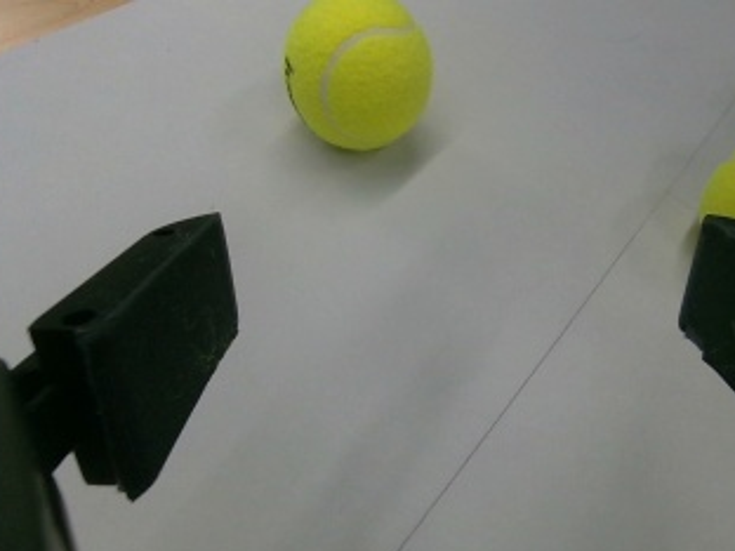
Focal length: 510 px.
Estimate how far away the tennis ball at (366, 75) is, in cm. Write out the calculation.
Physical size ≈ 5.9 cm
Opposite edges: (286, 75), (429, 75)
Size in pixels = 429 - 286 = 143 px
Distance from the camera = focal length · physical size / size in pixels = 510 · 5.9 / 143 = 21.0 cm
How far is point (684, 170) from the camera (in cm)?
27.0
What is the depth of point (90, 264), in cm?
19.5
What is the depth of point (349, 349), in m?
0.190
